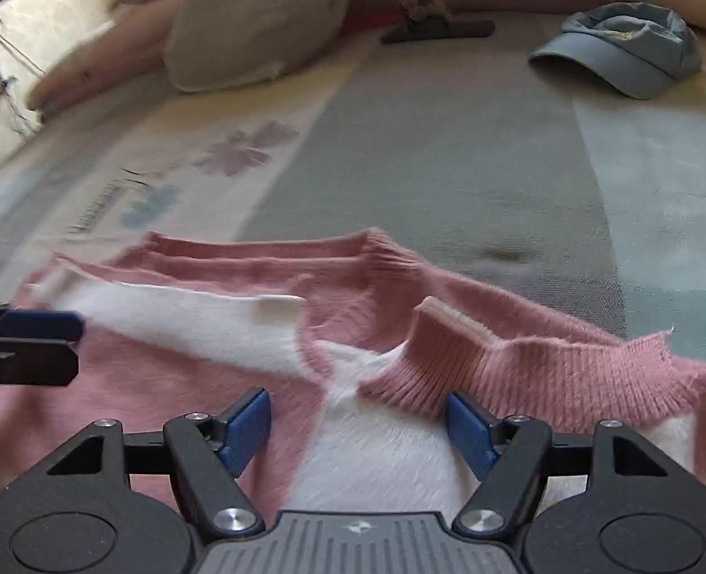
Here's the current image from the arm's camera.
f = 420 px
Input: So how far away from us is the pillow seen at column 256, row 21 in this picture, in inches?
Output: That's 21.3 inches.
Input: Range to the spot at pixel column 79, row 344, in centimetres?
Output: Around 23.3 centimetres.
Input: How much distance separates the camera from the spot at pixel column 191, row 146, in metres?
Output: 0.487 metres from the camera.
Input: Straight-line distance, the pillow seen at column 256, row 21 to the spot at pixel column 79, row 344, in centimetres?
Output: Somewhere around 54.1 centimetres.
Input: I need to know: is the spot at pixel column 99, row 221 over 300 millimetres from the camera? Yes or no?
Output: yes
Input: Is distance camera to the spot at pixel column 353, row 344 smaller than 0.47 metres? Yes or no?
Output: yes
